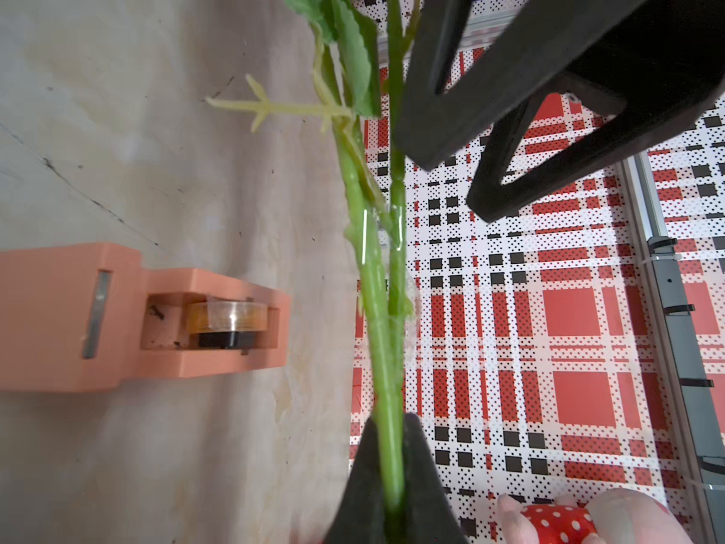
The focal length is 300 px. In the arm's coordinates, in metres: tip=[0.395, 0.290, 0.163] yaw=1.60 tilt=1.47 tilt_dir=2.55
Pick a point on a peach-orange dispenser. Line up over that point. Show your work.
Peach-orange dispenser: pixel (76, 322)
Spot straight below the gripper: (19, 435)
Gap right in the picture ≈ -0.031 m, ignoring height (the point only appears right of the landing spot because of the viewpoint)
Gap up in the picture ≈ 0.031 m
Picture right, in the arm's axes = (cos(yaw), sin(yaw)) = (cos(1.60), sin(1.60)) = (-0.029, 1.000)
Picture up, in the arm's axes = (-sin(yaw), cos(yaw)) = (-1.000, -0.029)
Move = gap right · picture right + gap up · picture up = -0.031 · (-0.029, 1.000) + 0.031 · (-1.000, -0.029) = (-0.030, -0.032) m
New position = tip + move = (0.395, 0.290) + (-0.030, -0.032) = (0.365, 0.258) m
Distance to move = √((-0.030)² + (-0.032)²) = 0.044 m
Already lined up (within 0.02 m)? 0.044 ≥ 0.02, so no
